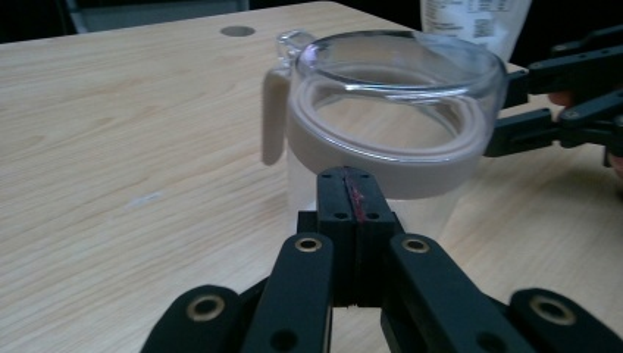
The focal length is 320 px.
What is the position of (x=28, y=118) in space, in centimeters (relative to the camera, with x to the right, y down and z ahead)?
(-23.6, -4.9, 26.3)

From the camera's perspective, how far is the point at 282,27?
1.587ft

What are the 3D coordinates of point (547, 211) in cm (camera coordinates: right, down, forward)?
(16.4, 2.4, 22.0)

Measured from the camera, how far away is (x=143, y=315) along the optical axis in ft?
0.493

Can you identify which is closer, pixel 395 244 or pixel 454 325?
pixel 454 325

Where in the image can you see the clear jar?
[382,124]

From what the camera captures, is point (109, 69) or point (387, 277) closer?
point (387, 277)

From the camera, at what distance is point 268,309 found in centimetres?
5.3

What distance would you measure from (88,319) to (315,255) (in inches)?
5.51

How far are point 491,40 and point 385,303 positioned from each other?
0.290 m

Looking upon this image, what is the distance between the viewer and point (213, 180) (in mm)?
223

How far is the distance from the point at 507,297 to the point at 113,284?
0.671 feet

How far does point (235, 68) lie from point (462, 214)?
0.282m

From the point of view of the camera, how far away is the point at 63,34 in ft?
4.345

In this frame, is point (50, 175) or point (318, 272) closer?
point (318, 272)

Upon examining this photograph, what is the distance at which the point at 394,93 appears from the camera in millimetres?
113

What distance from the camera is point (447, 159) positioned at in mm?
120

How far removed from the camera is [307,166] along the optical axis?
0.441 feet
